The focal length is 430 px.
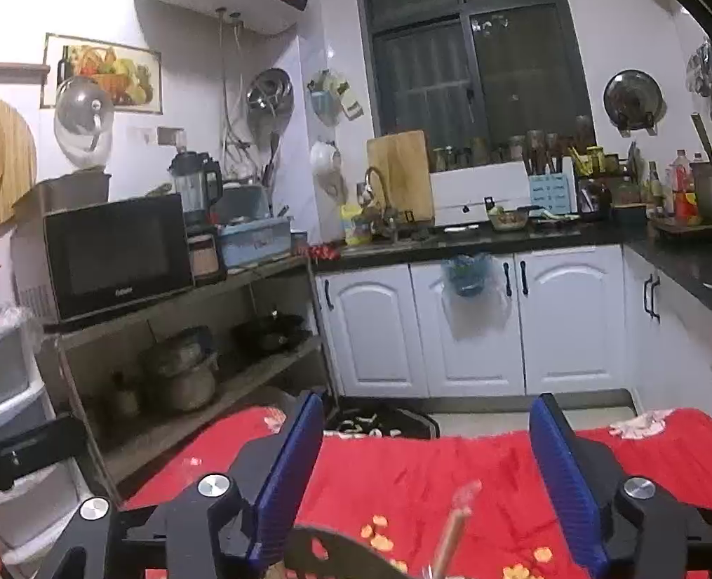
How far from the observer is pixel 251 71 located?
78.78 inches

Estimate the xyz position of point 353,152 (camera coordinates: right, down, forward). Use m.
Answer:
(-0.029, -0.739, 2.263)

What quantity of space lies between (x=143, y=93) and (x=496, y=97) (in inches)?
67.04

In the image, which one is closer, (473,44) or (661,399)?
(661,399)

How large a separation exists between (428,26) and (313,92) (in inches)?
30.52

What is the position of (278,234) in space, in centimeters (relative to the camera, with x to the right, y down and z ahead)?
(-32.3, -22.6, 174.8)

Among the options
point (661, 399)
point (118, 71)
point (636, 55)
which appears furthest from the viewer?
point (636, 55)

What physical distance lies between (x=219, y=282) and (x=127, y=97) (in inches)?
33.67

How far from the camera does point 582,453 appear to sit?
3.18 inches

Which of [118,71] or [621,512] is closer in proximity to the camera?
[621,512]

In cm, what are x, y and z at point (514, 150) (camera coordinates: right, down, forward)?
(77.1, -70.1, 196.7)

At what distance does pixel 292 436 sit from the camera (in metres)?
0.101

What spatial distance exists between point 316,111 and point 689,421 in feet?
7.023

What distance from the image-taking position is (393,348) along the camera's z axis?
5.903ft

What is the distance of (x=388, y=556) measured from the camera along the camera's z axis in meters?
0.373

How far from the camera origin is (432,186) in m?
2.137

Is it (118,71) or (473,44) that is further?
(473,44)

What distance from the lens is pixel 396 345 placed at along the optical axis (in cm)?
179.0

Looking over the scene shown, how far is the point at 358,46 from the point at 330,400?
1.864m

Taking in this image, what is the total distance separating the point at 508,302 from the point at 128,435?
1.385m

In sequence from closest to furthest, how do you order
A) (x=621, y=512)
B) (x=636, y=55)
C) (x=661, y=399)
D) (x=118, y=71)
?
(x=621, y=512), (x=661, y=399), (x=118, y=71), (x=636, y=55)

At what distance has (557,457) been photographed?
8.6cm

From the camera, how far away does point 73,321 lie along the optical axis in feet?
2.923
